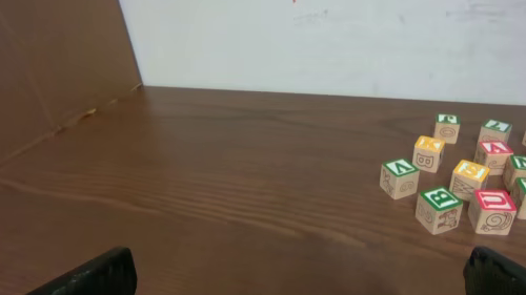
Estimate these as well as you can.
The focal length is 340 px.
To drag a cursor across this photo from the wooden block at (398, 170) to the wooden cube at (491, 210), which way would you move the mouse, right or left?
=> right
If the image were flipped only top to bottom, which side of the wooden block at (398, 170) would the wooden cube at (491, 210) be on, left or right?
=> right
